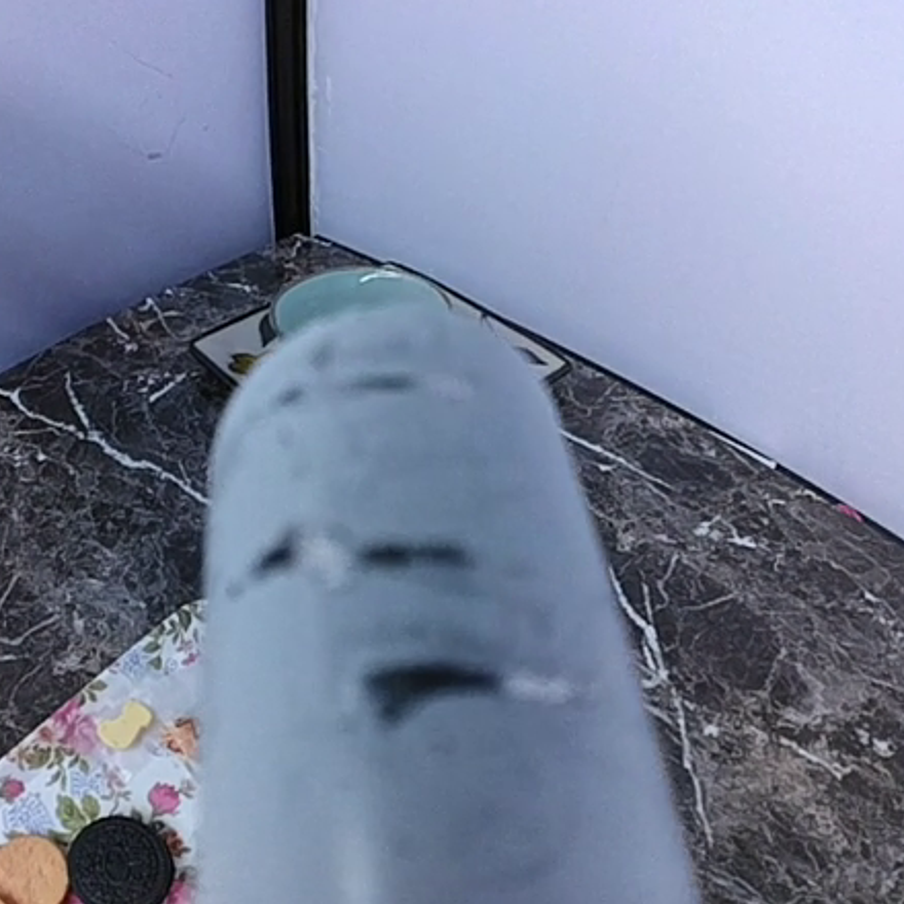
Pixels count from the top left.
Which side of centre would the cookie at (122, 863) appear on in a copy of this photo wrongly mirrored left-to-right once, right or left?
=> right
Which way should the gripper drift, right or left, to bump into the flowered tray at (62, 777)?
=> left
